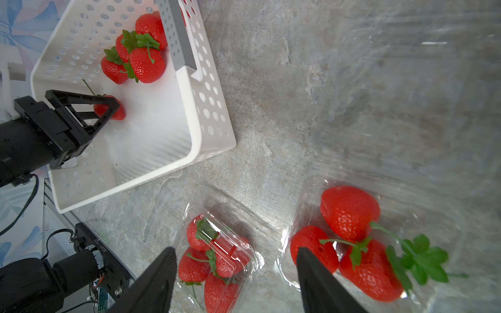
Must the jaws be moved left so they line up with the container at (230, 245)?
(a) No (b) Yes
b
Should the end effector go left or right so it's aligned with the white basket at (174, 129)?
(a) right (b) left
b
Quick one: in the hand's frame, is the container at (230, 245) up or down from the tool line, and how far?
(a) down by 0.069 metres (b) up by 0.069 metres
a
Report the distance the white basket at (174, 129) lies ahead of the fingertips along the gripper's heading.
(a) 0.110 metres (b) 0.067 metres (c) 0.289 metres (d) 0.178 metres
d
